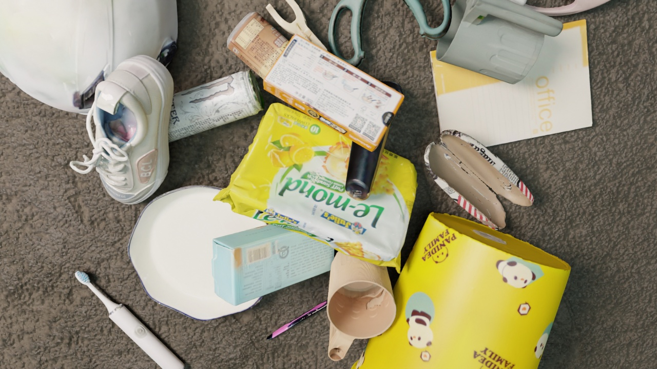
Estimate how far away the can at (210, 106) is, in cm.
61.8
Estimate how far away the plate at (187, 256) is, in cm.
67.9
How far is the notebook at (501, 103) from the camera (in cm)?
63.9
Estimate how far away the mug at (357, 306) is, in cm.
62.2
